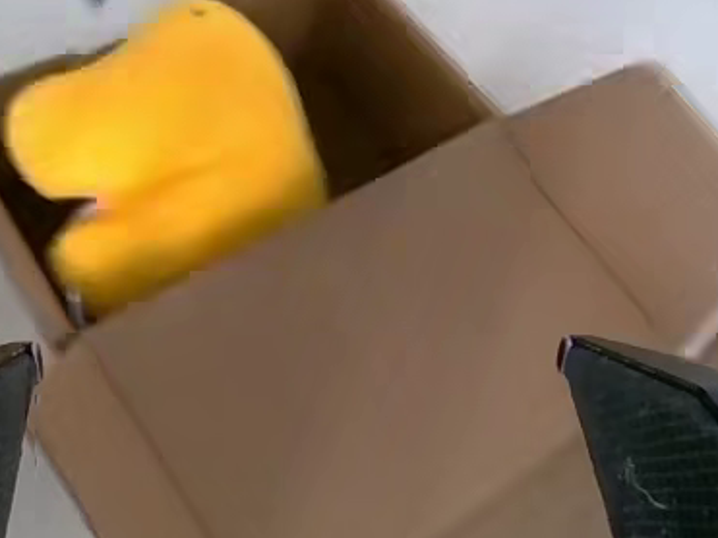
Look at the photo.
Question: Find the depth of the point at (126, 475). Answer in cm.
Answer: 15.6

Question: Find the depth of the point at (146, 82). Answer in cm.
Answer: 19.6

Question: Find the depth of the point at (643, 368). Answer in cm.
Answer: 8.8

